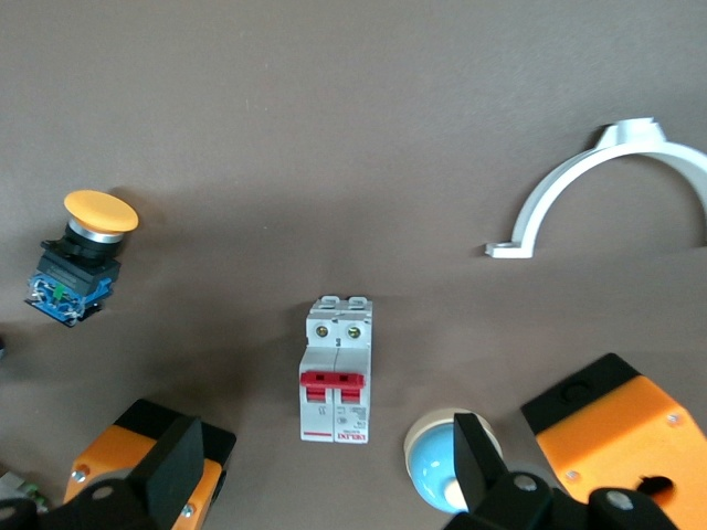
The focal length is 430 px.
Question: In which lateral direction, left or right, does the white arc clamp at 630,137 sit relative to the gripper? Answer in a sentence.
Answer: With the gripper as reference, the white arc clamp at 630,137 sits to the right.

Question: What move in the plane perpendicular to the gripper's axis makes the tool tip face the breaker at 335,367 head-on? Answer in a sentence.
Answer: In the plane at right angles to the fingers, the tool must move to align with the breaker at 335,367 by 0.1 cm right and 0.2 cm up.

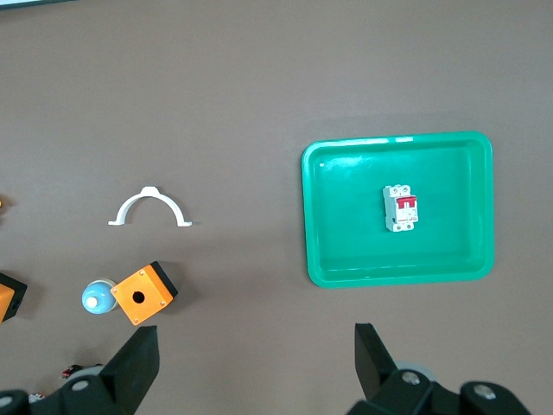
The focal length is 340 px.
Question: In which lateral direction, left or right, does the breaker at 400,203 sit relative to the gripper? Answer in a sentence.
Answer: With the gripper as reference, the breaker at 400,203 sits to the right.

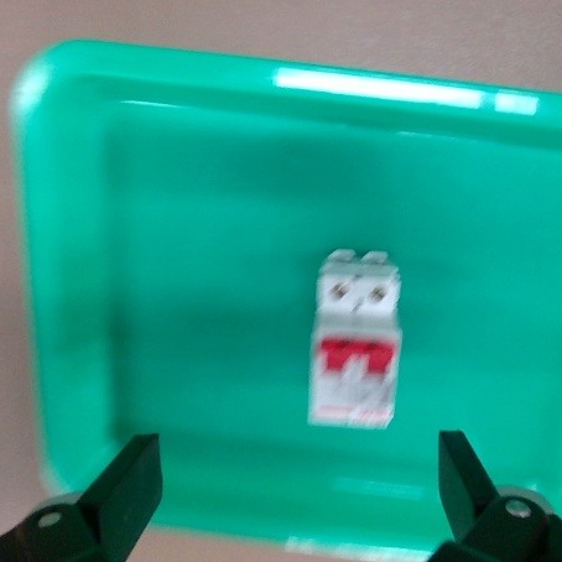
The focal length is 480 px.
Question: In which lateral direction, left or right, does the green tray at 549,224 sit relative to the gripper? Answer in a sentence.
Answer: With the gripper as reference, the green tray sits to the right.

